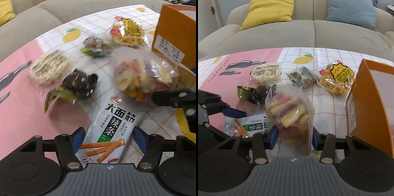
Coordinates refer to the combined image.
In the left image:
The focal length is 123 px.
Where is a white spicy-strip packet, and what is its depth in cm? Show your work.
Position in the image: (114, 125)
Endpoints: (90, 126), (126, 145)
Size in the image = √((126 - 90)² + (145 - 126)²) = 41 px
Physical size ≈ 5.2 cm
Depth = focal length × physical size / size in the image = 123 × 5.2 / 41 = 15.6 cm
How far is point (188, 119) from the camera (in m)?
0.072
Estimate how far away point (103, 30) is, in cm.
28.4
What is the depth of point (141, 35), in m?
0.237
